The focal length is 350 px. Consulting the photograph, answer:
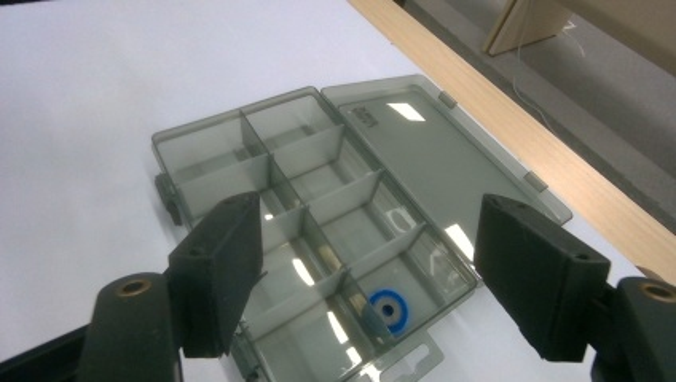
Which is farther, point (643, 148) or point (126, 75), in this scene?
point (643, 148)

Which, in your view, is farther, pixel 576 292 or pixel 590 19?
pixel 590 19

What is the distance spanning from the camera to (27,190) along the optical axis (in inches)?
9.57

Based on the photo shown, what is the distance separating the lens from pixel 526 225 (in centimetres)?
7.9

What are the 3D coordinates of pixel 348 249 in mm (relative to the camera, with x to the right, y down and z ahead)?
(8, 42, 252)

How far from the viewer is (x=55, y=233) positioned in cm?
22.9

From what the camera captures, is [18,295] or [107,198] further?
[107,198]

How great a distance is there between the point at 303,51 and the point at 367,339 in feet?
0.990

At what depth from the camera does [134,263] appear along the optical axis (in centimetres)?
22.4

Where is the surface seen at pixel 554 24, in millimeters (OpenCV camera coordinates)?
(1092, -839, 1732)

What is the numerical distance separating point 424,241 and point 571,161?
240 mm

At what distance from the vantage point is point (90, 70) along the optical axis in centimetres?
31.8

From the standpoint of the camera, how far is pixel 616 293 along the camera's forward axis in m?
0.063

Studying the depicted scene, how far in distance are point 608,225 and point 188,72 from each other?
1.397ft

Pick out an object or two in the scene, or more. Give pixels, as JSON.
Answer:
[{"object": "small blue ring", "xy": [389, 307]}]

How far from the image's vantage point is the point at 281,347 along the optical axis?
0.208 m

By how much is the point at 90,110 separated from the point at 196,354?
0.996 ft

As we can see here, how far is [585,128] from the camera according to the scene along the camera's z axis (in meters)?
1.426
